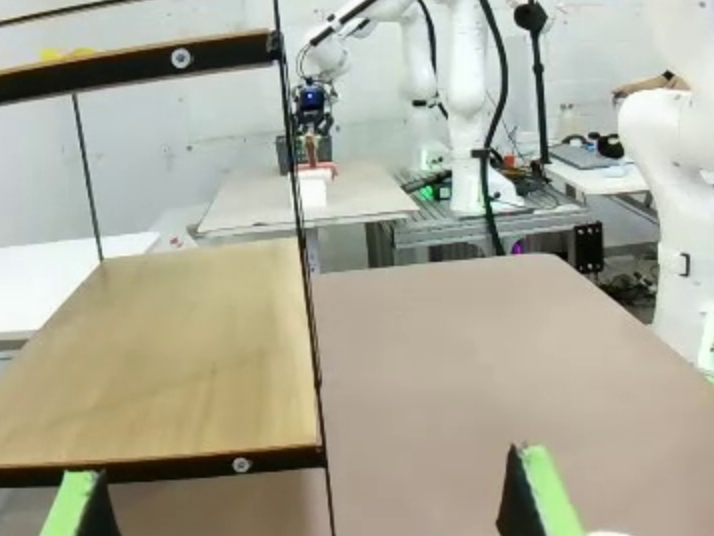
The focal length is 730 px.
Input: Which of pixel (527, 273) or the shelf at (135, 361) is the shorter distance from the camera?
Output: The shelf at (135, 361).
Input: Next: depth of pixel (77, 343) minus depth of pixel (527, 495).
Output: 33.1 cm.
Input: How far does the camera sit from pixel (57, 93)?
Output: 26.4 cm.
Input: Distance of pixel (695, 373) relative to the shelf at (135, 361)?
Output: 56.0 cm.
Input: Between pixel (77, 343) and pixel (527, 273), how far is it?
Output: 74.0 cm.
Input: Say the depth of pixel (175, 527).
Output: 51.9 cm.
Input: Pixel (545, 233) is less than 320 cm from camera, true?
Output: Yes.
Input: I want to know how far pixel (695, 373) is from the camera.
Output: 69.6 cm.
